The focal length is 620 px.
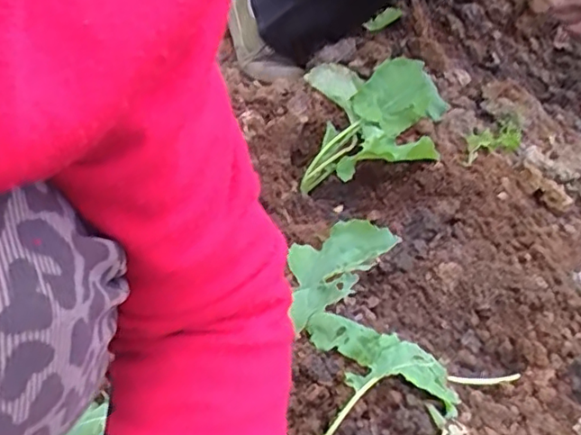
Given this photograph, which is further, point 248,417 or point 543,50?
point 543,50

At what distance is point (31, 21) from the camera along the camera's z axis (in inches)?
6.05

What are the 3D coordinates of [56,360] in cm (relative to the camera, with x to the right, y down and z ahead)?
(-6.8, 4.2, 18.0)

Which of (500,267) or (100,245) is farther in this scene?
(500,267)

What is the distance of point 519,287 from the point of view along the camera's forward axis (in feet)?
1.944

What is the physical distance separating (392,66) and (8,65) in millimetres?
711

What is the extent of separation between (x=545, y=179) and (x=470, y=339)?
0.237 metres

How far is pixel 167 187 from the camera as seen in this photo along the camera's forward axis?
0.689ft

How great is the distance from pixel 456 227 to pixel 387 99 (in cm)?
20.5

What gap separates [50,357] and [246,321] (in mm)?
126

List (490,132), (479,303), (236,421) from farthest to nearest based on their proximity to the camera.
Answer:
(490,132), (479,303), (236,421)

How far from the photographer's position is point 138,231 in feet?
0.706

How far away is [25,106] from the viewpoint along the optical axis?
5.75 inches

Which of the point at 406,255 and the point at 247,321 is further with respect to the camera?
the point at 406,255

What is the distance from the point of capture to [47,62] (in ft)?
0.503

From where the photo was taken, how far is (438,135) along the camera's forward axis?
2.645 feet

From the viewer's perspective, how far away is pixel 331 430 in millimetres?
485

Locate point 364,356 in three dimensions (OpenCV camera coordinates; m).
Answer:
(0.064, 0.120, 0.534)

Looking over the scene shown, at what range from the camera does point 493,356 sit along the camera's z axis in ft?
1.870

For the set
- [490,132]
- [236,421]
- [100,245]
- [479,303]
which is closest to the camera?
[100,245]

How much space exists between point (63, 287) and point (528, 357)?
46.8cm

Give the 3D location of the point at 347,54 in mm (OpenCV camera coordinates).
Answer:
(87, -251, 952)

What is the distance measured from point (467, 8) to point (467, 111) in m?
0.338
